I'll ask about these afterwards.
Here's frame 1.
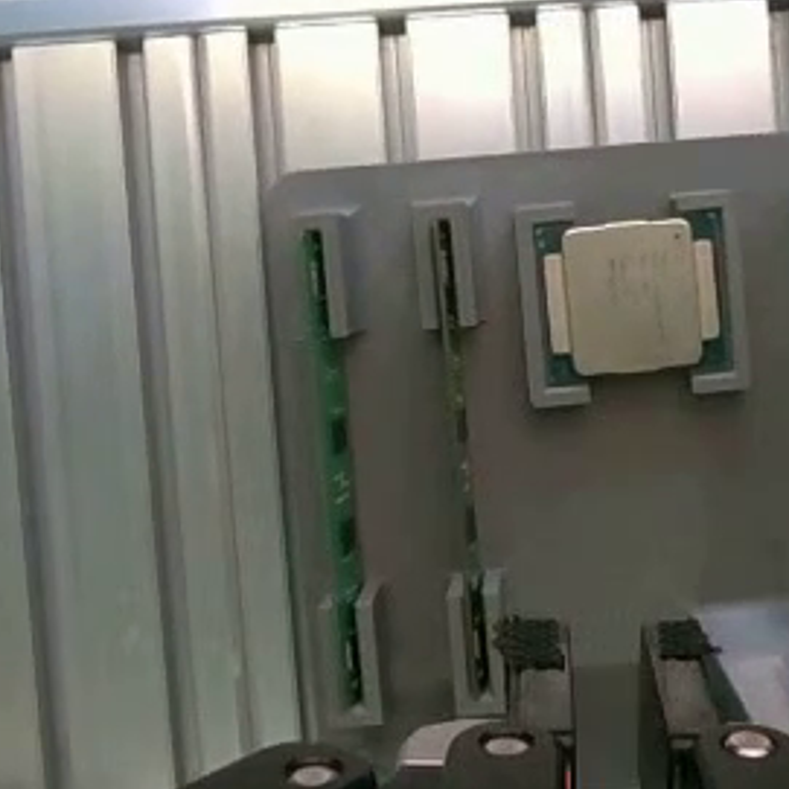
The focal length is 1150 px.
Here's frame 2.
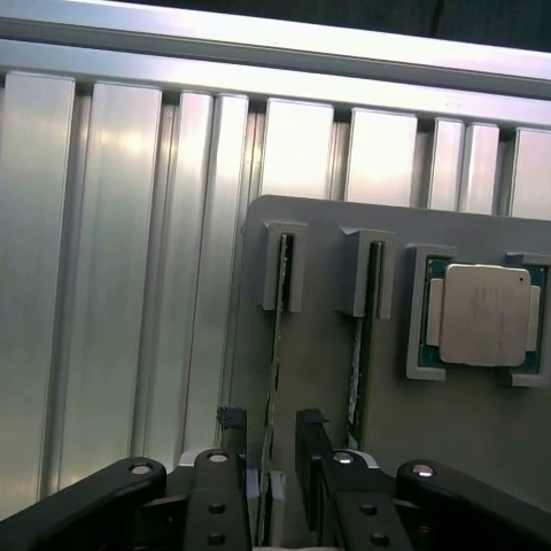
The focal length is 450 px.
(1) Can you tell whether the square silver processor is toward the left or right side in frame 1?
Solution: Right
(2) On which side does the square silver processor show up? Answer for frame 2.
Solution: Right
